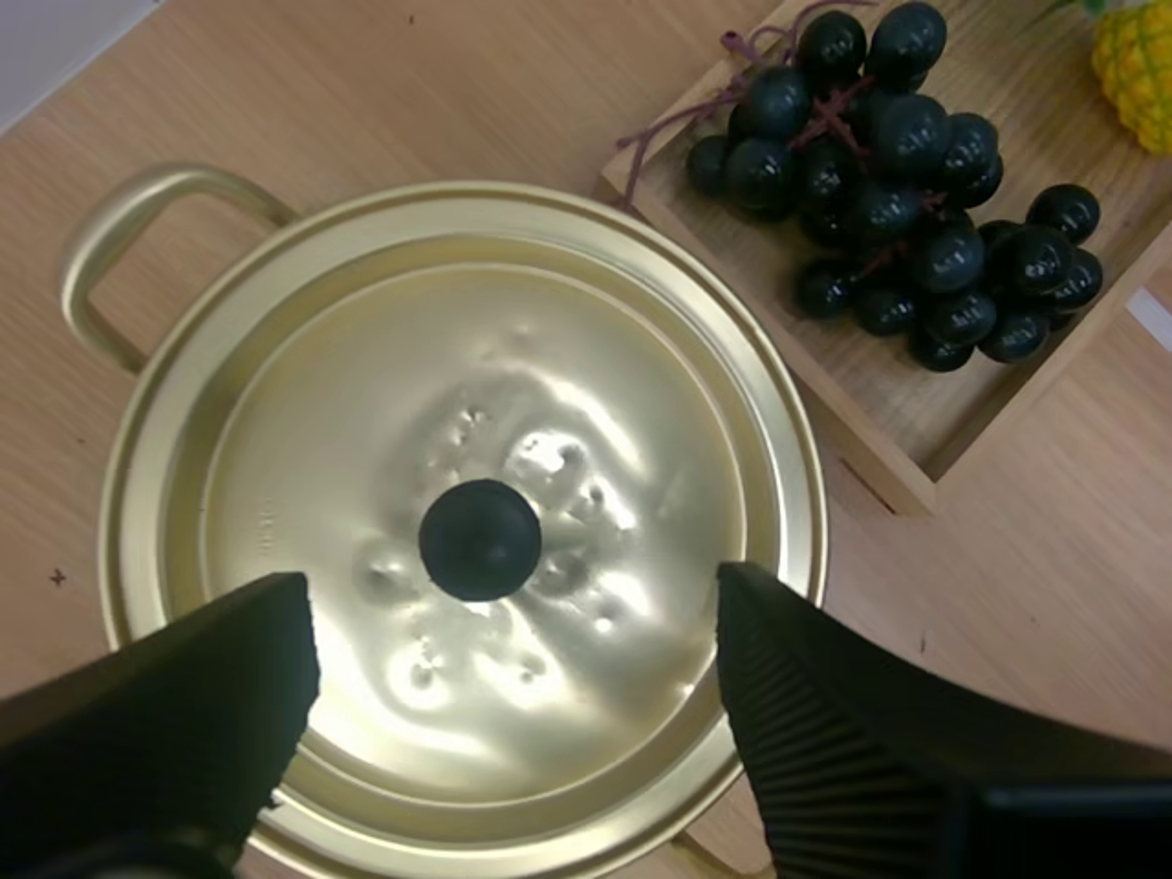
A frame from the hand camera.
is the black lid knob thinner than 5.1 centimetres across Yes.
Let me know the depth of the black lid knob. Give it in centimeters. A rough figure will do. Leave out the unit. 14
